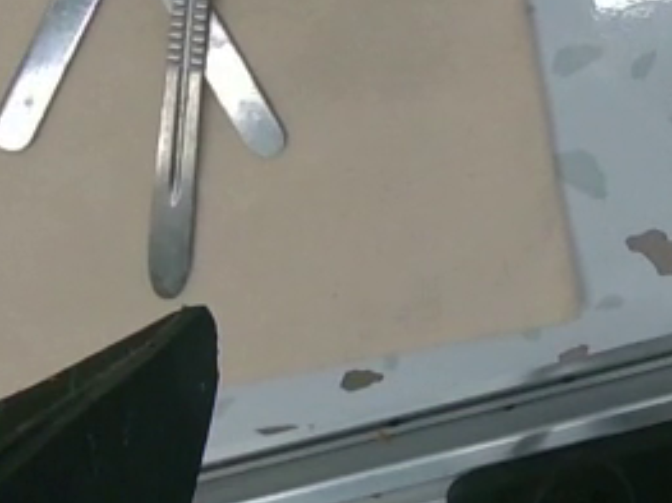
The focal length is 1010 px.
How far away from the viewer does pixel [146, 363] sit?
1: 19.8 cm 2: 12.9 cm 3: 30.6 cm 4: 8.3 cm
2: 12.9 cm
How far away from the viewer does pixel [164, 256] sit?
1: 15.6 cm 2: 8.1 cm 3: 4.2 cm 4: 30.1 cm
4: 30.1 cm
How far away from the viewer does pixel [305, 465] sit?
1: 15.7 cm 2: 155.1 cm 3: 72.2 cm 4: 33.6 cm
4: 33.6 cm
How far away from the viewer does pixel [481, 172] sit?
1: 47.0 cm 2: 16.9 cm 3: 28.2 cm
3: 28.2 cm
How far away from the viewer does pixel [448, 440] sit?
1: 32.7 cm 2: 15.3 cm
1: 32.7 cm
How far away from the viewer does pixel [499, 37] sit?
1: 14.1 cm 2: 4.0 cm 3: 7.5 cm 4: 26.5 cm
4: 26.5 cm
